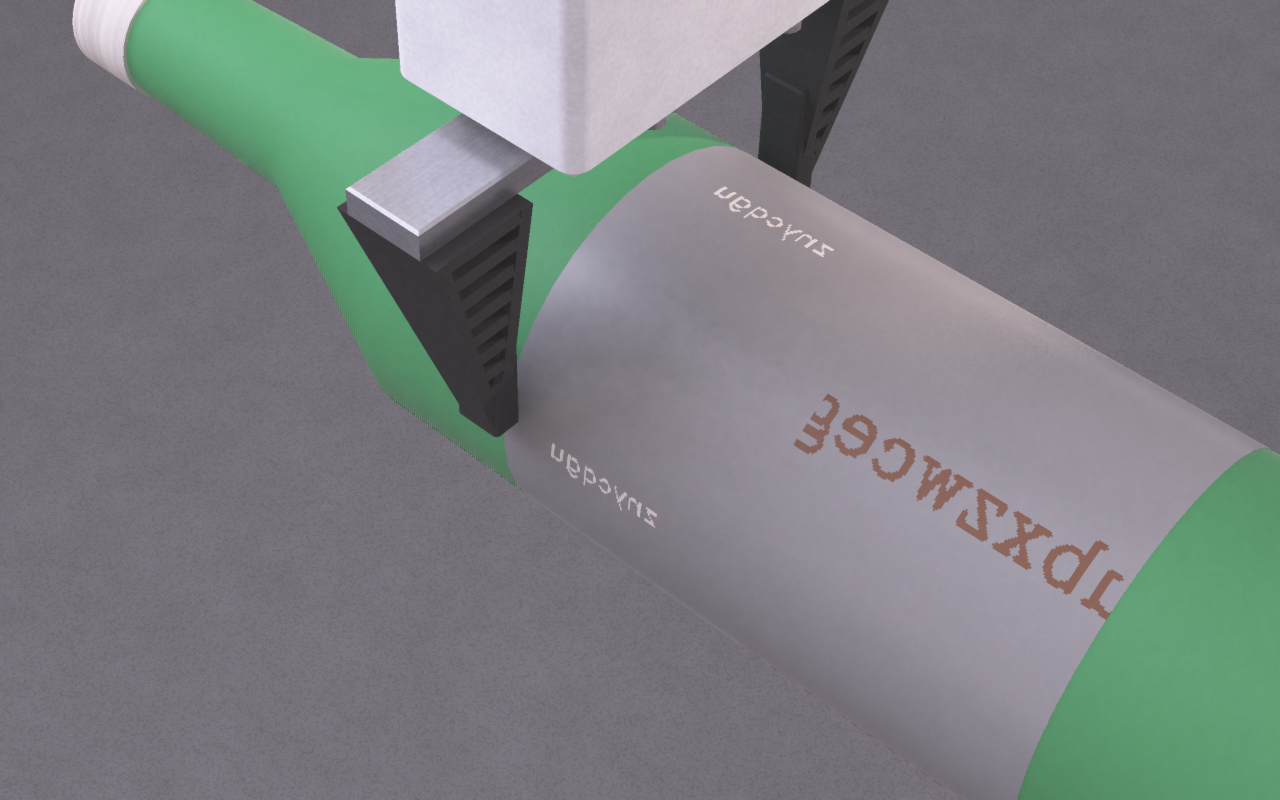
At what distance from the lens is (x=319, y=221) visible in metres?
0.395

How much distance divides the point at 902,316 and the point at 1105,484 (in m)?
0.045

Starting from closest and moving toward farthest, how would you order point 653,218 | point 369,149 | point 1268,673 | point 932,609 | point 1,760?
point 1268,673 < point 932,609 < point 653,218 < point 369,149 < point 1,760

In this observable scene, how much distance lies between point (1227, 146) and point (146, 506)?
119.4 cm

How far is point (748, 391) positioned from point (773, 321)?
1.3cm

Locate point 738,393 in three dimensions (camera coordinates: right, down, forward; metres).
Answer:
(0.016, -0.001, 0.337)

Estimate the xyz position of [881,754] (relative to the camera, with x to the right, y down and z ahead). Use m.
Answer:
(0.196, 0.288, 1.683)

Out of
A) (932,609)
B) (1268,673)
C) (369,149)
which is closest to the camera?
(1268,673)

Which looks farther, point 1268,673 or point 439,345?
point 439,345

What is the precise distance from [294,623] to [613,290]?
1456 mm

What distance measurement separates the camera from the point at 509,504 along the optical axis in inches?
73.15

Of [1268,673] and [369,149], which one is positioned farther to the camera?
[369,149]

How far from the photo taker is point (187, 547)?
181.6cm

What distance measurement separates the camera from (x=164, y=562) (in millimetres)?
1804

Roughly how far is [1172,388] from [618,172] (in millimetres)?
1692

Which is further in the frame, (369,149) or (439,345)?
(369,149)

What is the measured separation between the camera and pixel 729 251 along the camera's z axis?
349 millimetres

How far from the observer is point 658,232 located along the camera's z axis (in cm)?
35.3

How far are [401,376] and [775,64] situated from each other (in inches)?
3.55

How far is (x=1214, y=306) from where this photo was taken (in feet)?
6.739

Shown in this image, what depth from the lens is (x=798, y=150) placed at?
1.284 ft

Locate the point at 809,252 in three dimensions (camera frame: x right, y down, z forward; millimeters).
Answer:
(29, -25, 349)

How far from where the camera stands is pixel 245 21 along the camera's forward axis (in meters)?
0.427
